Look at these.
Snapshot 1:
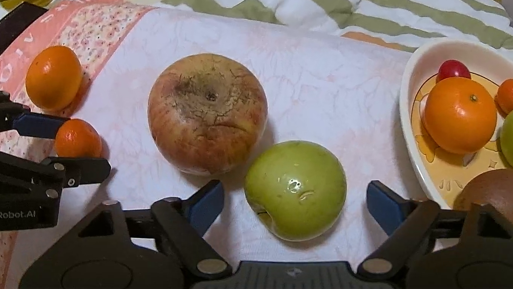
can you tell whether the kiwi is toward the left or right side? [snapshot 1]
Right
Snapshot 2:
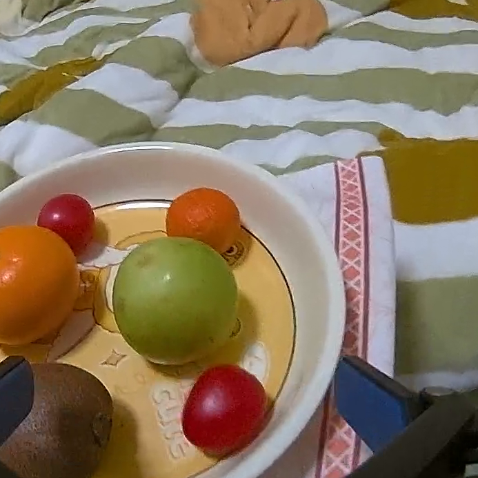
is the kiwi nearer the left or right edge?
Left
